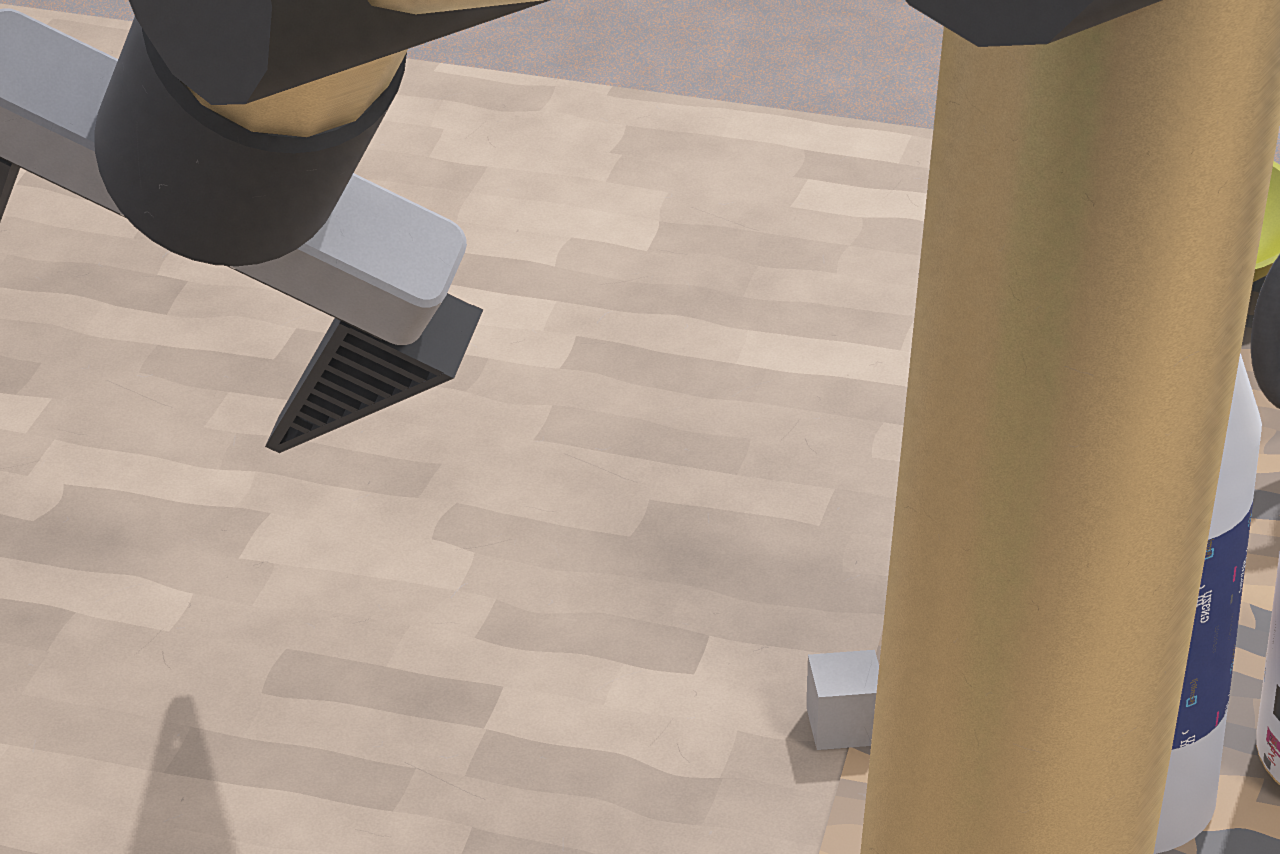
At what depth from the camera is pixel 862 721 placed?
1064 millimetres

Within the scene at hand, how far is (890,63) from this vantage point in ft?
9.770

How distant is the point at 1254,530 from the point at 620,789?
9.83 inches

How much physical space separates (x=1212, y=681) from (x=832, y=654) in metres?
0.129

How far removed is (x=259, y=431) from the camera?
3.980 ft

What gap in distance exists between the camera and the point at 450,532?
45.81 inches

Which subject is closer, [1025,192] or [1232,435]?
[1025,192]

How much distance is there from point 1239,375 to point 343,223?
0.252 m

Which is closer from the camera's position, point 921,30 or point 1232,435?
point 1232,435

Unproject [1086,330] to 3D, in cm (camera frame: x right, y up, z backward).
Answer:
(8.2, 1.8, -63.0)

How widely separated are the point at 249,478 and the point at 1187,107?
2.083 feet

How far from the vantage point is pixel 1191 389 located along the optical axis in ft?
2.123

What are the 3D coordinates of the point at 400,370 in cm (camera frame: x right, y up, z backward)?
(-6.9, 1.6, -99.9)

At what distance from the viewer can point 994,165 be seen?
62.1 cm

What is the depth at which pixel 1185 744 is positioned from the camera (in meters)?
1.007

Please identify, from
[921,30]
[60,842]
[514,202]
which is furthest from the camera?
[921,30]

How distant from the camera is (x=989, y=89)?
61.3cm

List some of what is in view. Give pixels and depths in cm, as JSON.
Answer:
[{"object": "block", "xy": [842, 698], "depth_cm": 105.8}]
